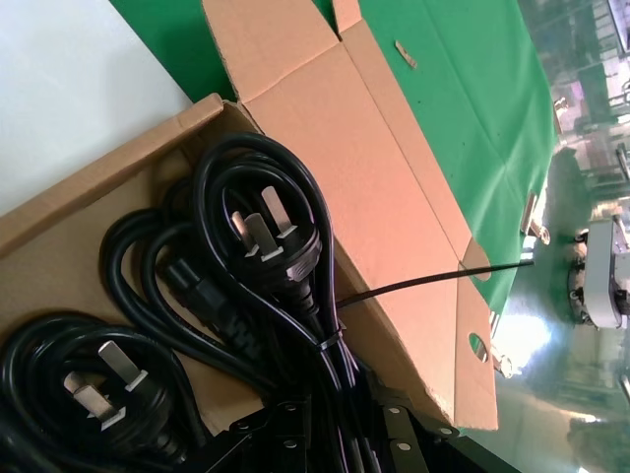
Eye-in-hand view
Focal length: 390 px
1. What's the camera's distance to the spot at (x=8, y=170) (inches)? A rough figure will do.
6 inches.
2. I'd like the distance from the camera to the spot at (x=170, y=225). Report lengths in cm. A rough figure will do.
18 centimetres.
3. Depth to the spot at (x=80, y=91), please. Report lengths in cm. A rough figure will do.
17 centimetres.
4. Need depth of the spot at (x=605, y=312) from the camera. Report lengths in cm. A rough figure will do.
275 centimetres.
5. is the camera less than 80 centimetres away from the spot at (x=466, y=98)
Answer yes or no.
Yes.
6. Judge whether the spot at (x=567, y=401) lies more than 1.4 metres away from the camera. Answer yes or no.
Yes.
